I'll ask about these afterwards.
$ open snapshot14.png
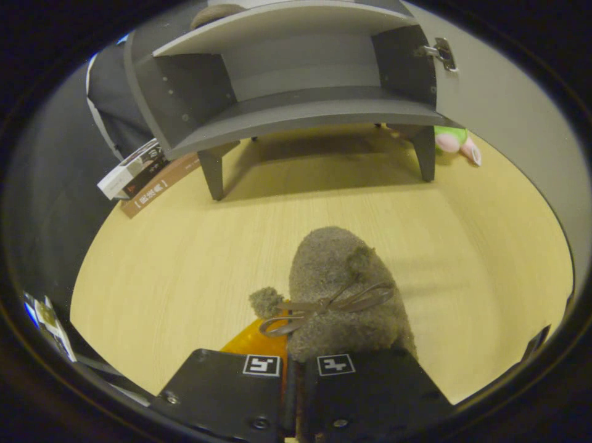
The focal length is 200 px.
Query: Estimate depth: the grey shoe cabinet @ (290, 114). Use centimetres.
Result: 21.2 centimetres
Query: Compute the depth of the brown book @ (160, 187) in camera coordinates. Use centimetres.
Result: 41.8 centimetres
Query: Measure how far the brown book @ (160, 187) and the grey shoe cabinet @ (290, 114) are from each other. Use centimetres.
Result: 40.0 centimetres
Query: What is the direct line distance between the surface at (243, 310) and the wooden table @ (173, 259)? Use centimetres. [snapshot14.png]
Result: 15.6 centimetres
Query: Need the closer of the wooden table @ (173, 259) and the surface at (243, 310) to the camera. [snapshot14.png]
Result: the surface at (243, 310)
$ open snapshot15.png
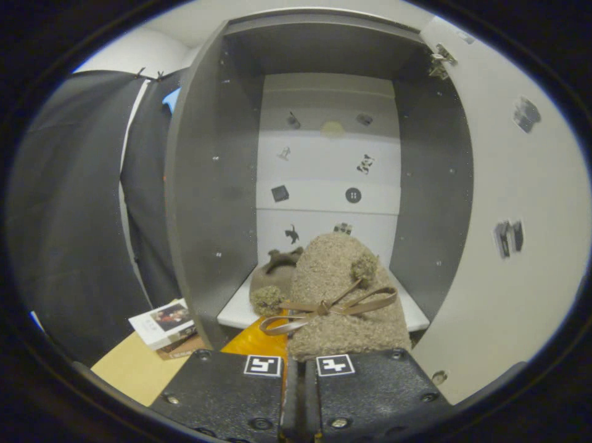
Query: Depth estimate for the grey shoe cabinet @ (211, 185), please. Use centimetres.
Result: 27.4 centimetres
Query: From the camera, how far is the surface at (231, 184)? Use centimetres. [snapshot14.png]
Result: 36.2 centimetres
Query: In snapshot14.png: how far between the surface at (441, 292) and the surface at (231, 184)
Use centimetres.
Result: 38.3 centimetres
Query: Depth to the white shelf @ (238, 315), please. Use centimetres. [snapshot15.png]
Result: 27.3 centimetres
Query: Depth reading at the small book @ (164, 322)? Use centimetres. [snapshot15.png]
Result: 42.9 centimetres
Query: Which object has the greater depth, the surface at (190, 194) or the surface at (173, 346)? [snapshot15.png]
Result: the surface at (173, 346)
